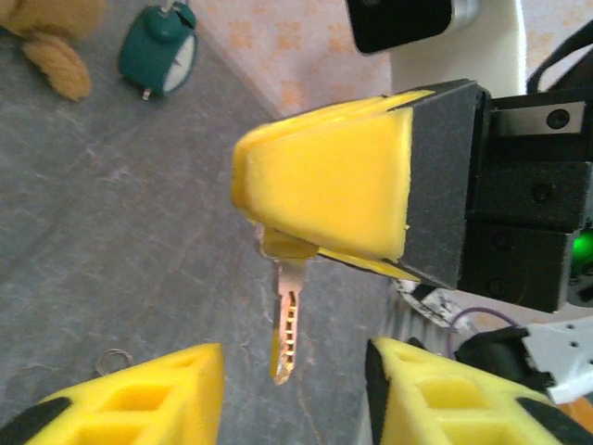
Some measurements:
From where the camera stands, is the spot at (35, 42) or the brass key at pixel (288, 320) closer? Reply in plain English. That would be the brass key at pixel (288, 320).
From where this photo was taken, how far away is the spot at (185, 358)? Reply in plain English. Roughly 8.1 cm.
Give me the range from the camera to the spot at (369, 160). Reply in plain English. Roughly 7.9 cm.
what's the real distance the brass key at pixel (288, 320) to the spot at (461, 356)
Reply in plain English. Just about 36.4 cm.
Tell me: the spot at (31, 158) or the spot at (154, 28), which is nearer the camera? Reply in plain English. Closer: the spot at (31, 158)
Give the depth of the spot at (235, 84) relative to the camera. Reply in plain English. About 60.5 cm from the camera.
Tell me how far it is between the spot at (369, 160) and the spot at (31, 158). Reply in plain English. I get 29.8 cm.
In the actual world, the spot at (185, 358) is how far from the spot at (35, 42)? Reply in plain English. roughly 36.5 cm
